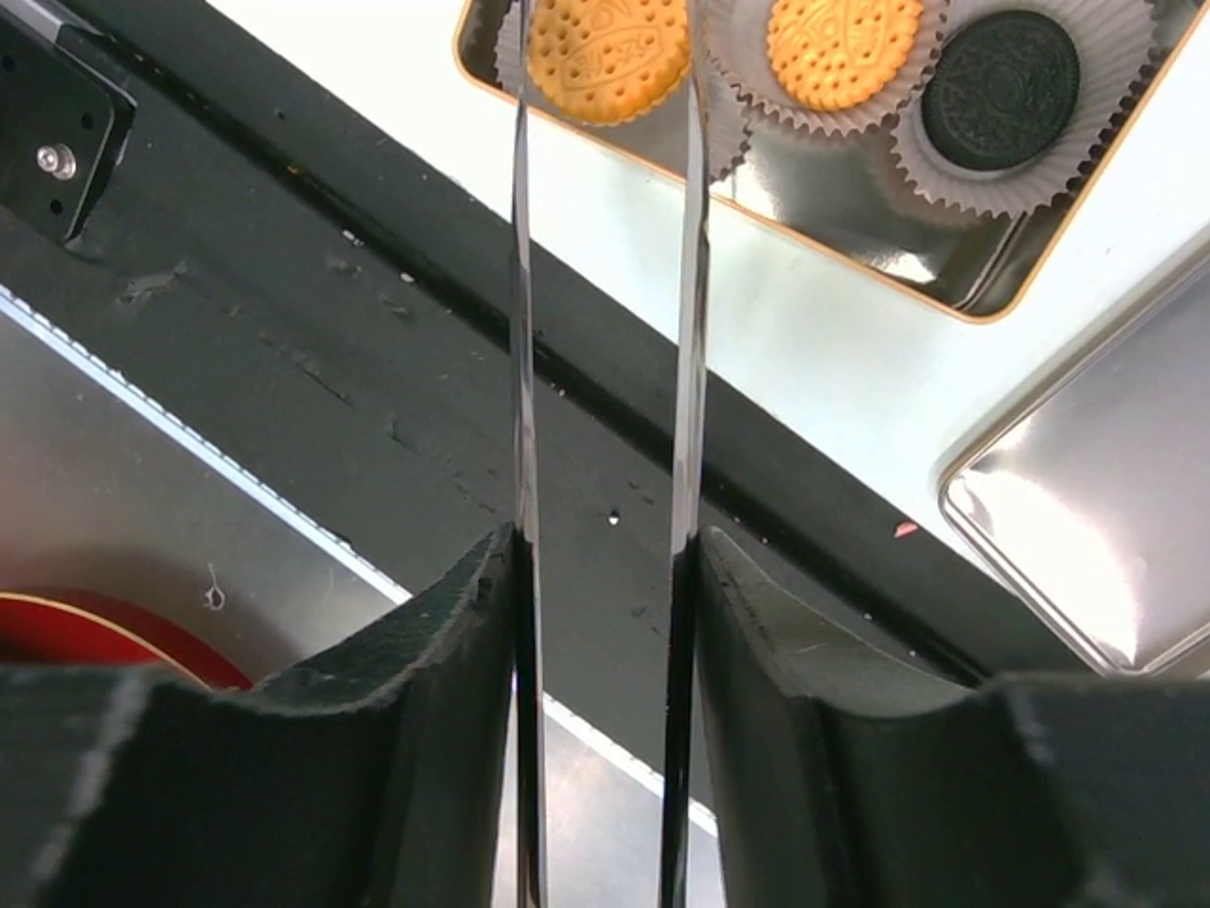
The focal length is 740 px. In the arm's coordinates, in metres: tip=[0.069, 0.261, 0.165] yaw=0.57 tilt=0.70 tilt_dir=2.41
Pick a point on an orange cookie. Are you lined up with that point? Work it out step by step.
Orange cookie: pixel (607, 57)
Where the gripper would land if it went straight down: (695, 422)
Gap right in the picture ≈ -0.024 m
Gap up in the picture ≈ 0.121 m
Picture right, in the arm's axes = (cos(yaw), sin(yaw)) = (cos(0.57), sin(0.57)) = (0.842, 0.540)
Picture up, in the arm's axes = (-sin(yaw), cos(yaw)) = (-0.540, 0.842)
Move = gap right · picture right + gap up · picture up = -0.024 · (0.842, 0.540) + 0.121 · (-0.540, 0.842) = (-0.086, 0.089) m
Goal = tip + move = (0.069, 0.261) + (-0.086, 0.089) = (-0.017, 0.350) m
Distance to move = √((-0.086)² + 0.089²) = 0.124 m
Lined up (within 0.02 m)? 0.124 ≥ 0.02, so no
